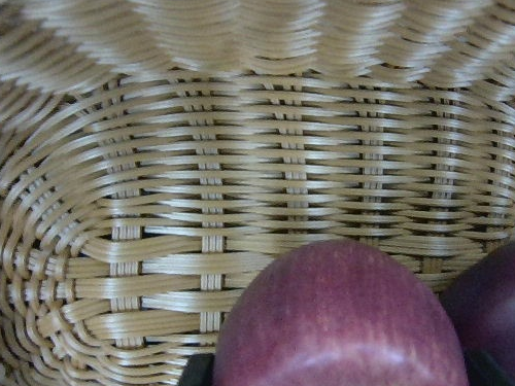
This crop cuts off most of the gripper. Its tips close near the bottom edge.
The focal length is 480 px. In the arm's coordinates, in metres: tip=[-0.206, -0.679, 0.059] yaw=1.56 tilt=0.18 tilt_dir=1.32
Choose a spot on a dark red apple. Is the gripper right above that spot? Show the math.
Dark red apple: pixel (338, 350)
Where the gripper would land: (309, 313)
Gap right in the picture ≈ -0.008 m (as if seen from straight overhead; perspective puts the point's pixel right of the landing spot)
Gap up in the picture ≈ 0.027 m (as if seen from straight overhead; perspective puts the point's pixel below the landing spot)
Picture right, in the arm's axes = (cos(yaw), sin(yaw)) = (cos(1.56), sin(1.56)) = (0.011, 1.000)
Picture up, in the arm's axes = (-sin(yaw), cos(yaw)) = (-1.000, 0.011)
Move = gap right * picture right + gap up * picture up = -0.008 * (0.011, 1.000) + 0.027 * (-1.000, 0.011) = (-0.027, -0.008) m
Goal = tip + move = (-0.206, -0.679) + (-0.027, -0.008) = (-0.233, -0.687) m
Length of the move = sqrt((-0.027)^2 + (-0.008)^2) = 0.028 m
Lined up (within 0.02 m)? 0.028 >= 0.02, so no
